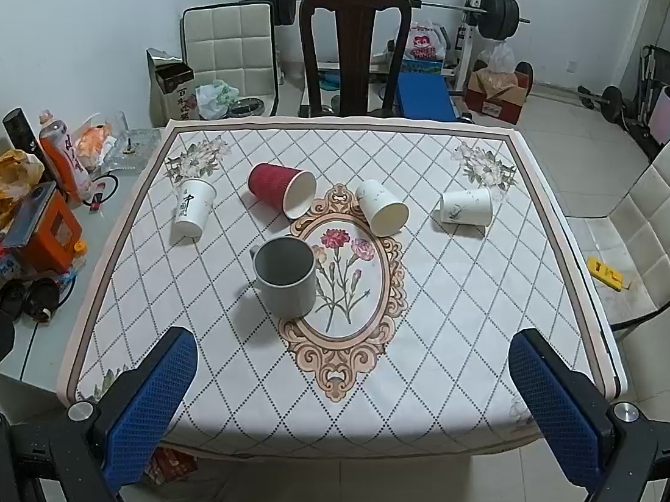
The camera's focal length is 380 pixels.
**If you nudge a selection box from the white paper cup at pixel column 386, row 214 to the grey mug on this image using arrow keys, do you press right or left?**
left

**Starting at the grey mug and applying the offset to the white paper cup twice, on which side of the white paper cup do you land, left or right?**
right

